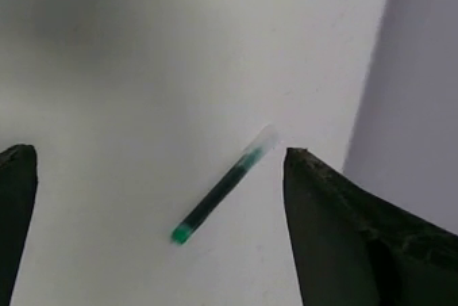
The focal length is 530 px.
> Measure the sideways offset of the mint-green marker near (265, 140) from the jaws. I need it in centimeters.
Something like 7.9 centimeters right.
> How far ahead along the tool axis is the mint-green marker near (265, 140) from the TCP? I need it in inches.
Something like 6.9 inches.
